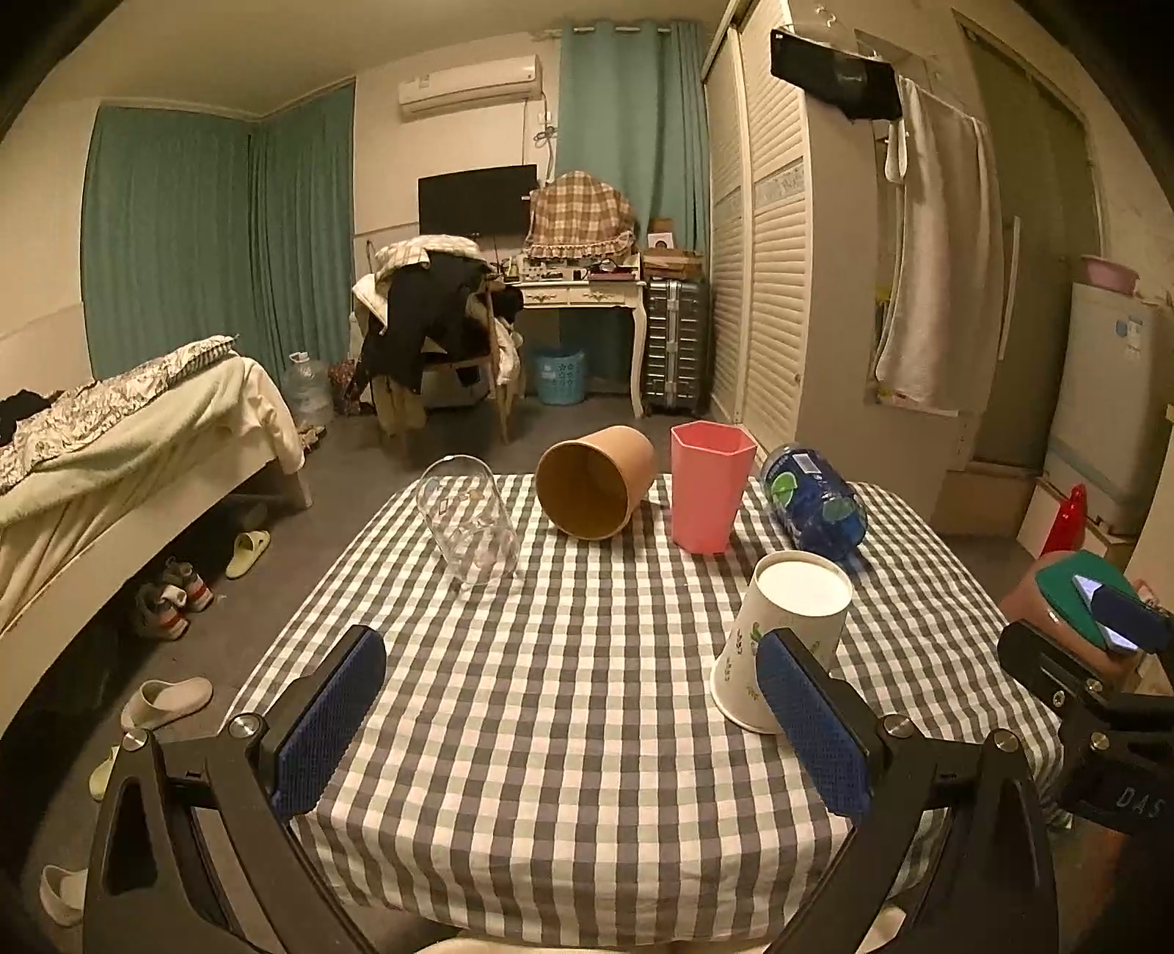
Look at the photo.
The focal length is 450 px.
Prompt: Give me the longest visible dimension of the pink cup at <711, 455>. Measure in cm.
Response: 10.7 cm

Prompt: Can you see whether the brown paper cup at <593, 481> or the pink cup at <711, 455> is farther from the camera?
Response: the brown paper cup

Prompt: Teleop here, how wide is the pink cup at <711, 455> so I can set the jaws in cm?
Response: 5.6 cm

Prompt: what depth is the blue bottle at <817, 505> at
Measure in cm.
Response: 31.0 cm

